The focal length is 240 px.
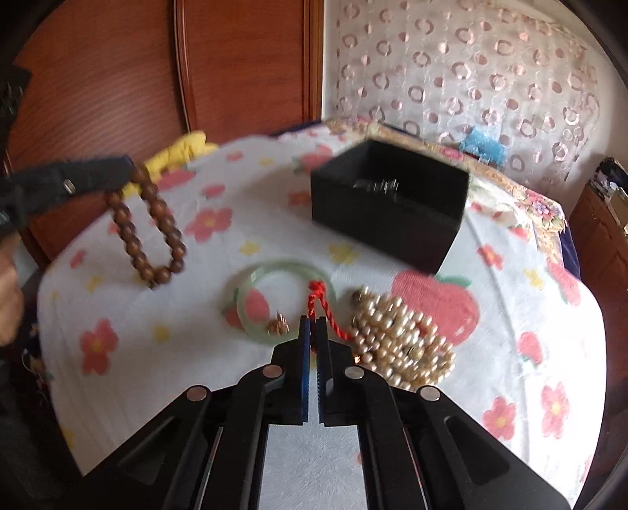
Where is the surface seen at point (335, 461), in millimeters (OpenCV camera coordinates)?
(13, 110, 101)

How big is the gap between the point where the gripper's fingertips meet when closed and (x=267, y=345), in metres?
0.041

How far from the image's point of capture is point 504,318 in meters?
0.156

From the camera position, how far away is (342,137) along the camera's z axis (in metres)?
1.035

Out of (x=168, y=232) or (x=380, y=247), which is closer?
(x=168, y=232)

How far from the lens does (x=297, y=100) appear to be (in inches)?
42.17

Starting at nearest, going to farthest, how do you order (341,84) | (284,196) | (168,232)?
1. (168,232)
2. (284,196)
3. (341,84)

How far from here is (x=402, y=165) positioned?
25.2 centimetres

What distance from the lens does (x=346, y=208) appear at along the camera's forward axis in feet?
0.641

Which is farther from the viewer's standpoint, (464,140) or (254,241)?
(464,140)

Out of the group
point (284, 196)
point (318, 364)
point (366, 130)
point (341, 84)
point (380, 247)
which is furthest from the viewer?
point (341, 84)

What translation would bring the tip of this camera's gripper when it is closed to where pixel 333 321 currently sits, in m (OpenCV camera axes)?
(0.013, 0.002, 0.029)

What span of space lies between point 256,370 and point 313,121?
1372mm

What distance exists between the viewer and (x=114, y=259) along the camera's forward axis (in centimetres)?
20.1

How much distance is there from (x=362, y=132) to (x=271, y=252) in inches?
46.54

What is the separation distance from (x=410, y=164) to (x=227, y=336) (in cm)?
25.5

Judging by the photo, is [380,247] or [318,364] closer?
[318,364]

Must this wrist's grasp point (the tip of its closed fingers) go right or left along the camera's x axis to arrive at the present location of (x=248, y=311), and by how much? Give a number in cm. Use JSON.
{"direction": "left", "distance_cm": 4.8}

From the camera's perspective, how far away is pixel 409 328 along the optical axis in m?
0.141

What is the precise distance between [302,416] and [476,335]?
0.504 feet

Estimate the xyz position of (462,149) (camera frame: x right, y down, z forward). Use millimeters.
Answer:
(1138, -874, 1431)

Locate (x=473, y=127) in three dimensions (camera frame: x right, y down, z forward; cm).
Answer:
(125.5, -107.0, 134.7)

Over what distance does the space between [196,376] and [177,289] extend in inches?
3.10

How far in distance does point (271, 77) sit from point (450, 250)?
1112 millimetres

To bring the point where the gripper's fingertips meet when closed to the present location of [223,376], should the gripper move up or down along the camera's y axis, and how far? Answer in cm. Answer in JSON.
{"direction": "down", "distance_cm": 3.5}

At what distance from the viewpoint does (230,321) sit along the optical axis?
0.532 ft

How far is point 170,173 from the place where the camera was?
0.328 m
